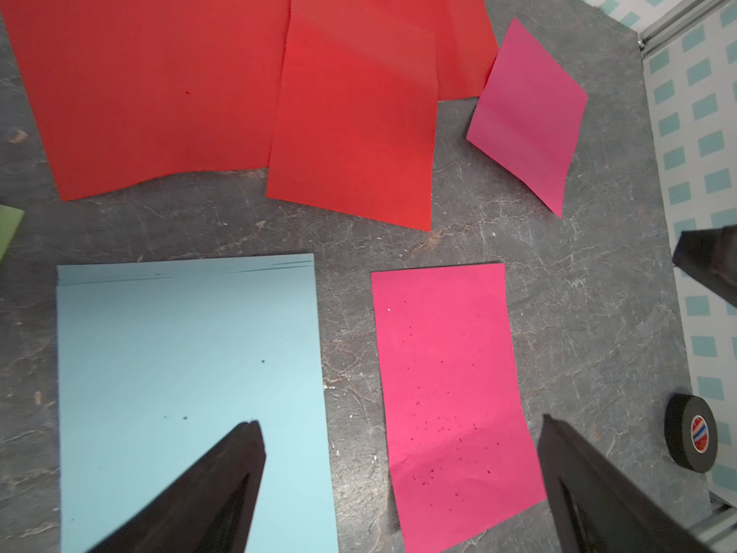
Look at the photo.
Given 4 in, is the spot at pixel (88,286) nearer the camera than that? Answer yes or no.

No.

Given 7.7 in, is the spot at pixel (612,368) nearer the camera than that? Answer yes or no.

No.

Given 9 in, is the stray magenta-pink paper sheet seen at (529,114) nearer the camera than that? Answer yes or no.

No.

Given 7.2 in, is the spot at pixel (357,376) nearer the camera than that? Answer yes or no.

No.

Given 9.2 in, is the spot at pixel (585,226) nearer the camera than that? Answer yes or no.

No.

Given 30 in, is the spot at pixel (631,380) nearer the camera than that? Answer yes or no.

Yes.

Please report the distance between the lens and the spot at pixel (271,234). Answer in inches.

9.7 in.

What's the distance to the spot at pixel (734,353) from the camera position, in inches?

16.2 in.

